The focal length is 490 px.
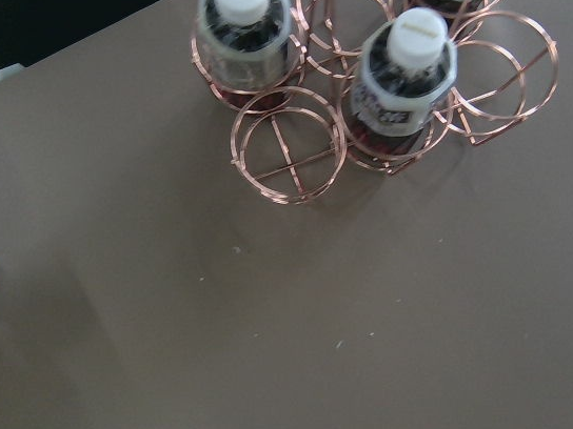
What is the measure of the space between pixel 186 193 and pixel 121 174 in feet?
0.238

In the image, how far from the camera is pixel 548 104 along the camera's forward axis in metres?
0.518

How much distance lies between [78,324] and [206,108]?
257mm

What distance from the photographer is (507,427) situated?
0.466 meters

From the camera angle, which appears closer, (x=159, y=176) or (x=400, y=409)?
(x=400, y=409)

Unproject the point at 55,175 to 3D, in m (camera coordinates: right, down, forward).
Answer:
(-0.242, -0.041, 0.515)

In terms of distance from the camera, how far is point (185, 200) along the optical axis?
0.510 metres

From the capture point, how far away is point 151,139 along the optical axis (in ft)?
1.718

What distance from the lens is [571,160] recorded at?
1.664 ft

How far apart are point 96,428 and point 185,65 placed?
38.2 centimetres

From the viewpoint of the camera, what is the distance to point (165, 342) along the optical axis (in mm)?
483

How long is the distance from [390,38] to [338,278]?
0.243 metres

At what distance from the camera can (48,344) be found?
1.587 feet

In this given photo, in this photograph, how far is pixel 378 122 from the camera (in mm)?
411

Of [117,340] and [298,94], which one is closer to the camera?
[117,340]

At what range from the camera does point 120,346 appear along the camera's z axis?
48.3 cm

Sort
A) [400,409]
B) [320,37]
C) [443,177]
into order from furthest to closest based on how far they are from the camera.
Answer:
[320,37], [443,177], [400,409]

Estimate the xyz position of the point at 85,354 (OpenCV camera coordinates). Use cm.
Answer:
(-19.7, 13.8, 48.2)

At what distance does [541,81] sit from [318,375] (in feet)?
1.276

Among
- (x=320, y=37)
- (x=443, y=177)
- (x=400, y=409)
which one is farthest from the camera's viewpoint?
(x=320, y=37)

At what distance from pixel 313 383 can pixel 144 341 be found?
0.170 metres

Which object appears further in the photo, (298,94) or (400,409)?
(298,94)

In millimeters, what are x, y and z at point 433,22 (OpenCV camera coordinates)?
(98, -128, 326)
